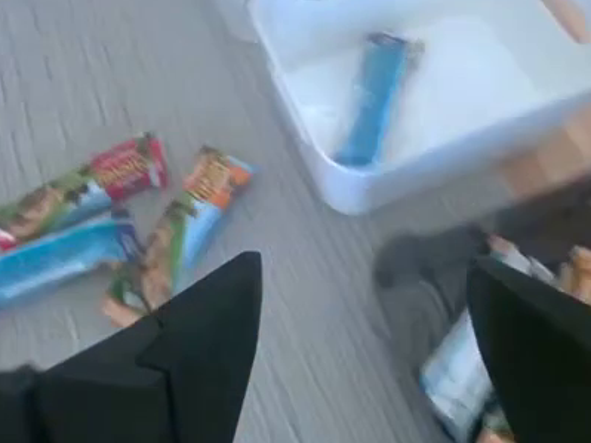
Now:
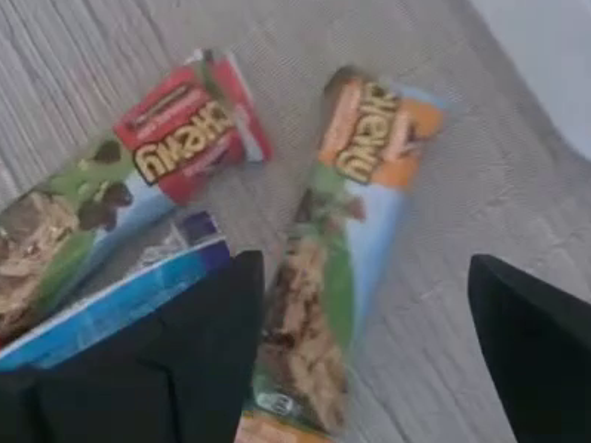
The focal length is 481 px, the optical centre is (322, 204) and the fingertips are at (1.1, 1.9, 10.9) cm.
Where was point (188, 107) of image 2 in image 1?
[127, 156]
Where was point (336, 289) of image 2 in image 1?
[173, 247]
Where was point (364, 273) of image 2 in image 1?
[191, 242]
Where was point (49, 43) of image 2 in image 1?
[78, 125]
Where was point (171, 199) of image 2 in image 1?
[109, 197]
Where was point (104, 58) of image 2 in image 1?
[100, 132]
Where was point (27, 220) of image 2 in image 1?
[41, 195]
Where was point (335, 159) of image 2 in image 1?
[191, 188]
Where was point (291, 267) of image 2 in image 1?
[156, 234]
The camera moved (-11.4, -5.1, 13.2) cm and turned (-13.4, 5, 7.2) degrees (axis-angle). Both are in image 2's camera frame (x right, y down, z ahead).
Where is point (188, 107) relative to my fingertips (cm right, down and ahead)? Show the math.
Match in image 1: (127, 156)
Lens distortion: small
With the camera's turn undone = (127, 156) rotated by (13.4, -5, -7.2) degrees = (53, 64)
Disparity in x = 53 - 188 = -135 px
Pixels from centre = 53 - 322 = -269 px
Depth = (focal length · move right - pixels from centre · move ahead) / disparity = (481 · (-11.4) - (-269) · 13.2) / (-135) = (-5483.4 - (-3550.8)) / (-135) = -1932.6 / (-135) = 14.3 cm
Right of the camera = (x - centre x) · depth / focal length = (188 - 322) · 14.3 / 481 = -4.0 cm
Down from the camera = (y - centre y) · depth / focal length = (107 - 204) · 14.3 / 481 = -2.9 cm
Offset = (right, down, depth) - fingertips = (-4.0, -2.9, 14.3) - (1.1, 1.9, 10.9) = (-5.1, -4.8, 3.4) cm
Between the fingers? no
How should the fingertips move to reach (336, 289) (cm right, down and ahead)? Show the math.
Match in image 1: (173, 247)
Lens distortion: small
With the camera's turn undone = (173, 247) rotated by (13.4, -5, -7.2) degrees = (125, 156)
Disparity in x = 125 - 336 = -211 px
Pixels from centre = 125 - 322 = -197 px
Depth = (focal length · move right - pixels from centre · move ahead) / disparity = (481 · (-11.4) - (-197) · 13.2) / (-211) = (-5483.4 - (-2600.4)) / (-211) = -2883 / (-211) = 13.7 cm
Right of the camera = (x - centre x) · depth / focal length = (336 - 322) · 13.7 / 481 = 0.4 cm
Down from the camera = (y - centre y) · depth / focal length = (289 - 204) · 13.7 / 481 = 2.4 cm
Offset = (right, down, depth) - fingertips = (0.4, 2.4, 13.7) - (1.1, 1.9, 10.9) = (-0.7, 0.5, 2.8) cm
Between the fingers? no
